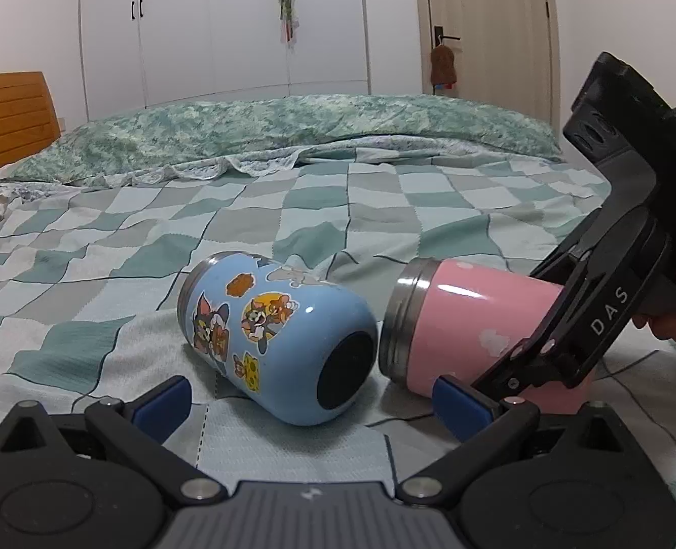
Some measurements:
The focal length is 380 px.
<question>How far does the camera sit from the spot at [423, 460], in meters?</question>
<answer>0.172 m.</answer>
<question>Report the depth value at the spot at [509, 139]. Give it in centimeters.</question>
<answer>88.1 cm.</answer>
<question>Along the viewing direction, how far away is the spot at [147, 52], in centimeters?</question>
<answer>167.6 cm.</answer>
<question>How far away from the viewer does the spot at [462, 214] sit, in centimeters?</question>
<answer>51.7 cm.</answer>
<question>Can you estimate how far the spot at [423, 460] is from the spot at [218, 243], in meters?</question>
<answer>0.358 m.</answer>
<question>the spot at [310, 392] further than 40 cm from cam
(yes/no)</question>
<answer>No.</answer>
